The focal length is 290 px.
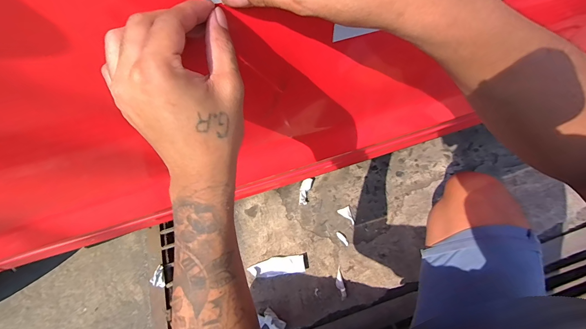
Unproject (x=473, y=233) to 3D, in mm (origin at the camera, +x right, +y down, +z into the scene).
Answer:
(293, 112, 466)

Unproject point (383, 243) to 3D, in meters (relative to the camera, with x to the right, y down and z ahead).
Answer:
(0.233, 0.203, 0.740)

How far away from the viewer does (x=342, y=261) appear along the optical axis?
724 millimetres

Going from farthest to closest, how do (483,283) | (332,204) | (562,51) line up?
(332,204) → (483,283) → (562,51)

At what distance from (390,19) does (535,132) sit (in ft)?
0.49

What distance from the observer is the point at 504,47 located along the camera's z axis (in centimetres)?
18.2

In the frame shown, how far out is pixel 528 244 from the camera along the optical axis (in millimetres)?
450

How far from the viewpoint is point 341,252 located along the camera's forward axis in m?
0.73

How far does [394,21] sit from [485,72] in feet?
0.25

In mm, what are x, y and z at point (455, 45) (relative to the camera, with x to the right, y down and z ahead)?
(101, -75, 179)

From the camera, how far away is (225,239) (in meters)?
0.22

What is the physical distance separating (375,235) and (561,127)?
0.58 metres

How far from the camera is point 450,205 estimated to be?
52.9cm

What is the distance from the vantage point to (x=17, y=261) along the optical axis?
53.7 centimetres

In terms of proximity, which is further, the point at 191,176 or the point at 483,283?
the point at 483,283

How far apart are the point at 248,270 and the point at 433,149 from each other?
2.083 feet

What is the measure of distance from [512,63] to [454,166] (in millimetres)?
719

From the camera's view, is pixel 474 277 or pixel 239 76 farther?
pixel 474 277

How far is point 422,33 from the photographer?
0.17 m

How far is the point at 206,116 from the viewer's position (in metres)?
0.18

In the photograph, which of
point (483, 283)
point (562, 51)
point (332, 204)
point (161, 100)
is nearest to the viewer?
point (161, 100)

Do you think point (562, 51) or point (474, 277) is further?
point (474, 277)

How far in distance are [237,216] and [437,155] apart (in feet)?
2.00
